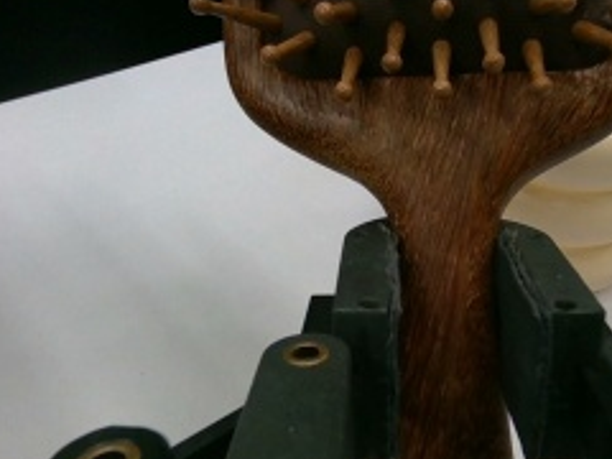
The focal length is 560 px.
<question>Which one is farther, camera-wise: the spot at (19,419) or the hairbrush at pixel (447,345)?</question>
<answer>spot at (19,419)</answer>
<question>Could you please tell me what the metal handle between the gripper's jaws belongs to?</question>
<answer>The handle between the jaws is actually wooden, and it belongs to a hairbrush.</answer>
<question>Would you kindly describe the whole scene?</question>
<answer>A wooden hairbrush with peg-like bristles stands between the two jaws of a dark gripper. Behind it is a plain pale surface with a black area at the upper left, and part of a cream, ridged object shows at the right edge.</answer>
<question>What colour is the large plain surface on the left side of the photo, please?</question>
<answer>Pale grey or white.</answer>
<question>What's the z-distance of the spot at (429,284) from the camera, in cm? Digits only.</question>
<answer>8.6</answer>
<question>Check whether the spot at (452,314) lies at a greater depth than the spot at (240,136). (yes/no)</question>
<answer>No</answer>
